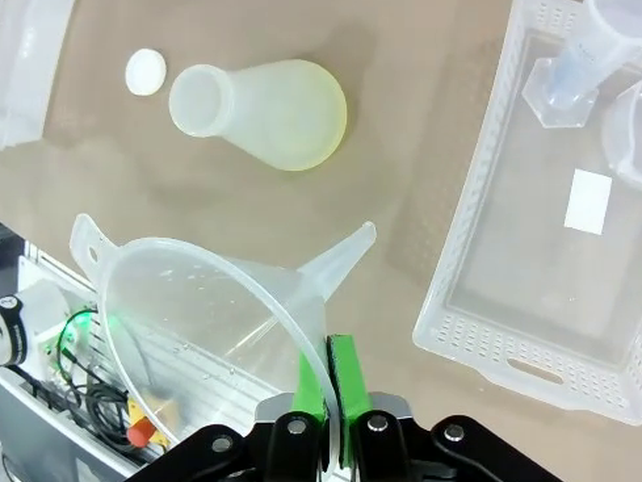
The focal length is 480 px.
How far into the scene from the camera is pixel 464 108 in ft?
1.284

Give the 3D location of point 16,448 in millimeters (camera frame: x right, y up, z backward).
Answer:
(-765, -521, -943)

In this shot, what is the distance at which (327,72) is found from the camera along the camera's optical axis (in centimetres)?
41.3

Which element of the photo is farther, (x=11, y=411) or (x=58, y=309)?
(x=11, y=411)

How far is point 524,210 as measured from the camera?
0.387 meters

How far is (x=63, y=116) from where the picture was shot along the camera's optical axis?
565 millimetres

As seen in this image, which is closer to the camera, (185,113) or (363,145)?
(185,113)

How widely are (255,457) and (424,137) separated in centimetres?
35.7

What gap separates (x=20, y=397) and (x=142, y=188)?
2.343ft

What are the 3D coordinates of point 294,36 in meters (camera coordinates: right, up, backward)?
(-0.025, 0.199, -0.433)

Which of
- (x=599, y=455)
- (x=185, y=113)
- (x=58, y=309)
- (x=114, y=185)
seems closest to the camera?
(x=185, y=113)

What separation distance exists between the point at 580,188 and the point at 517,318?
0.423ft

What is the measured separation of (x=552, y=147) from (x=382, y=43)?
0.578ft

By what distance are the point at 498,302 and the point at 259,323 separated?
298mm

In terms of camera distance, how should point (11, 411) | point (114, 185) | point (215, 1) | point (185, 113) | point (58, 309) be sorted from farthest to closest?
1. point (11, 411)
2. point (58, 309)
3. point (114, 185)
4. point (215, 1)
5. point (185, 113)

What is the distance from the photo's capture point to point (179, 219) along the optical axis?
0.519m

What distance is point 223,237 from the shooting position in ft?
1.645

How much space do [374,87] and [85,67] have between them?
38.3 centimetres

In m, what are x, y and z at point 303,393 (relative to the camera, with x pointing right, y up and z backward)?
(-0.004, -0.039, -0.119)

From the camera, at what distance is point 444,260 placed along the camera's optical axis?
0.350 meters

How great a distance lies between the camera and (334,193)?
448mm

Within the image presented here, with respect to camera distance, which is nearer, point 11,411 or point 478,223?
point 478,223

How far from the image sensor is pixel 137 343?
0.167 meters
